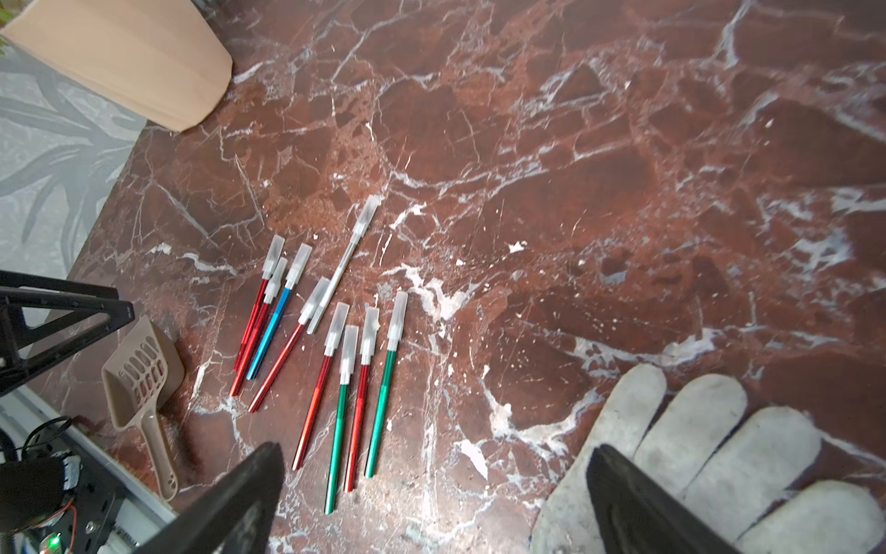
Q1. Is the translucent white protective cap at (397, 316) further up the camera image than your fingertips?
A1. Yes

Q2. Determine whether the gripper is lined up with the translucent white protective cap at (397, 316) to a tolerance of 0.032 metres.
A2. No

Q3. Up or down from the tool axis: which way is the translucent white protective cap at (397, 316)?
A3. down

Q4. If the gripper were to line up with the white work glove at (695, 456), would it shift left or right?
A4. right

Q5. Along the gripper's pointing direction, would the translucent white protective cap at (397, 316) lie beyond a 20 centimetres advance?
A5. No

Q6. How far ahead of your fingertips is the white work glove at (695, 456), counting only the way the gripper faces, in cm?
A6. 6.1

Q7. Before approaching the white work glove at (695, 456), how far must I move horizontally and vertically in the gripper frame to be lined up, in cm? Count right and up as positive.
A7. [15.7, -8.4]

